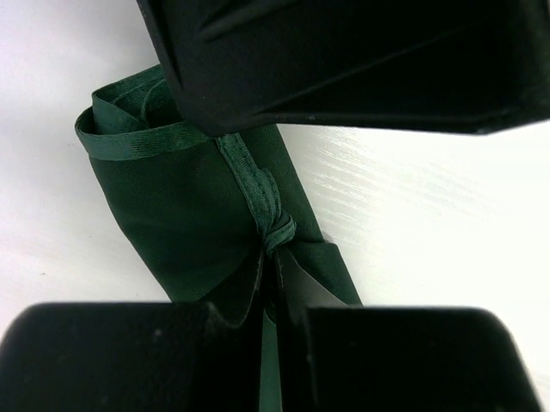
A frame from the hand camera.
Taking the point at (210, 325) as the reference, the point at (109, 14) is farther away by 84 mm.
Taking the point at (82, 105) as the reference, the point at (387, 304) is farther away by 34 mm.
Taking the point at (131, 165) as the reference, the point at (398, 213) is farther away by 33 mm.
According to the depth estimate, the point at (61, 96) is 133 mm from the camera.
